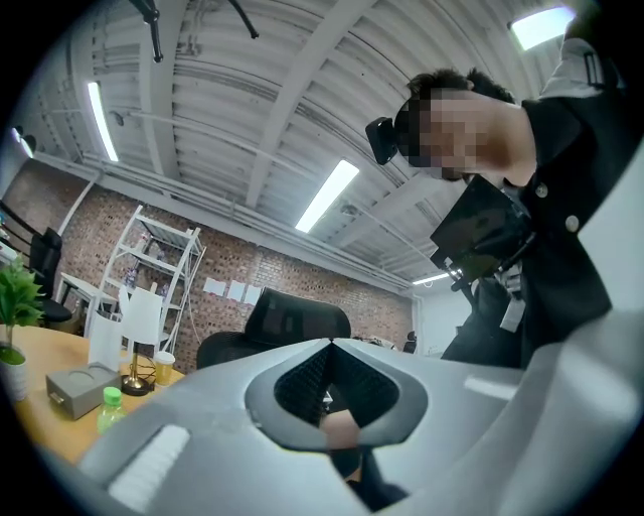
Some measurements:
So how far away from us is point 295,251 in this picture? Maybe 9.2 ft.
What distance is point 385,215 from the camera at? I'd estimate 6.6 ft.
Need depth of point 236,225 from the camera. Around 7.8 ft.
Where along the depth axis is point 262,235, counting from the camera? Its depth is about 8.4 ft.
Estimate depth: point 430,188. Approximately 4.9 ft.
Point 306,273 is it farther from camera than point 228,316? True or false? true
